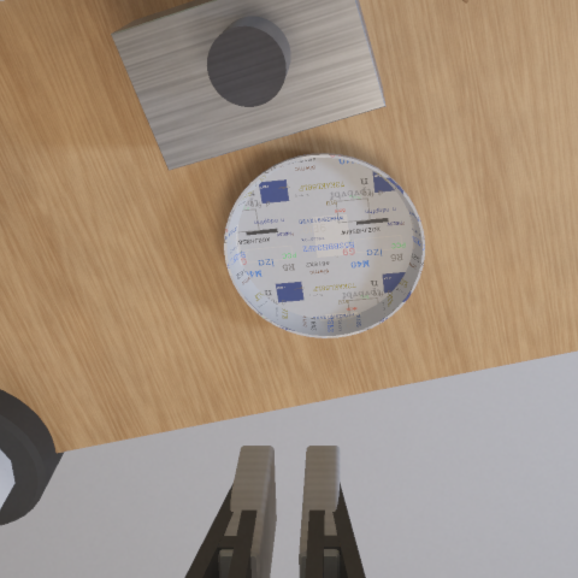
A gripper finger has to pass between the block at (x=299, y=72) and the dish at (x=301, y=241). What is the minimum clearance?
0.6 inches

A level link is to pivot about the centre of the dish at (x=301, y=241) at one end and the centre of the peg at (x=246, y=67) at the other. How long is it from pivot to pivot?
3.8 inches

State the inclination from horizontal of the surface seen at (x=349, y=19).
0 deg

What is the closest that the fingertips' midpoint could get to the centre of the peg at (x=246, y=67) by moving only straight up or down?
2.4 inches

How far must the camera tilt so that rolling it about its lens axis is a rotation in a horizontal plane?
28 deg

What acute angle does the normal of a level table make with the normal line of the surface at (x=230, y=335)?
0 deg

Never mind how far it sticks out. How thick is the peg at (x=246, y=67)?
1.1 inches

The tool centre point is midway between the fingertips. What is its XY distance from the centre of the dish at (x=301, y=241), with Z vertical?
1.5 inches

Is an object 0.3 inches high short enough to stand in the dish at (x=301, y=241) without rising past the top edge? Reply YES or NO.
YES

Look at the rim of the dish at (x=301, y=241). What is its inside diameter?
3.6 inches

